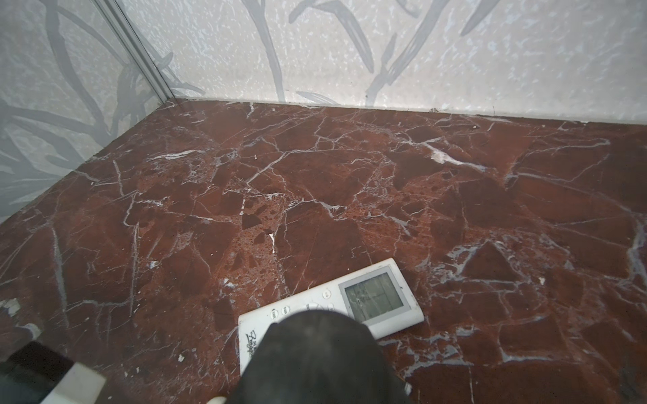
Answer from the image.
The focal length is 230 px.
Q1. Need to know if the spot at pixel [382, 287] is further from the camera than the spot at pixel [96, 122].
A1. no

Q2. What distance separates the spot at pixel [351, 294] from the camera?
A2. 20.2 cm

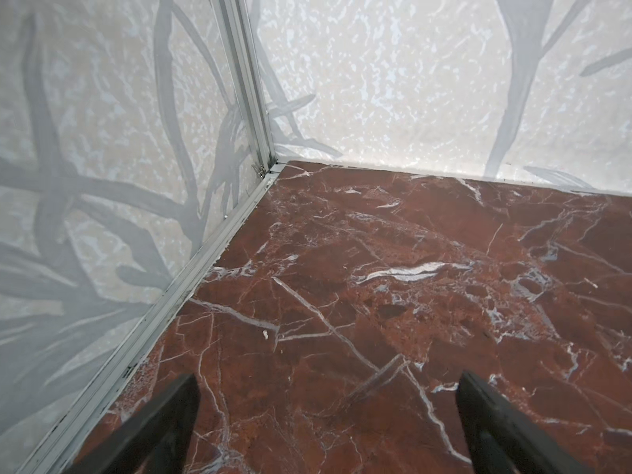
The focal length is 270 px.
Q3. Need to know if the spot at pixel [591, 317] is further from the camera than the spot at pixel [175, 152].
A3. no

Q4. What distance separates the spot at pixel [233, 235] from the camera?
A4. 35.1 cm

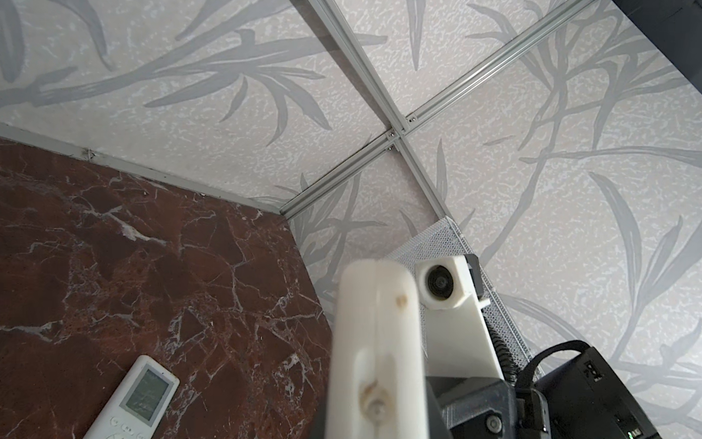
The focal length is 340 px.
Q5. Need to know if the spot at pixel [317, 357] is further from the camera than the spot at pixel [127, 395].
A5. yes

Q6. What distance separates the spot at pixel [354, 189] from the camera?
A6. 92.4 cm

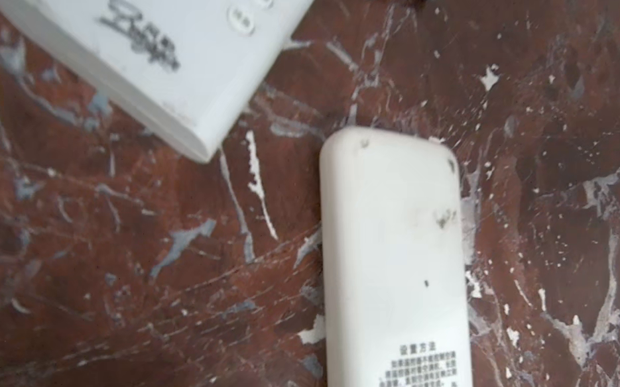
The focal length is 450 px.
Q7. Need to know if the spot at pixel [46, 268] is further from the camera than the spot at pixel [514, 165].
A7. no

Q8. What distance separates the spot at pixel [372, 107] from the camera?
A8. 17.1 cm

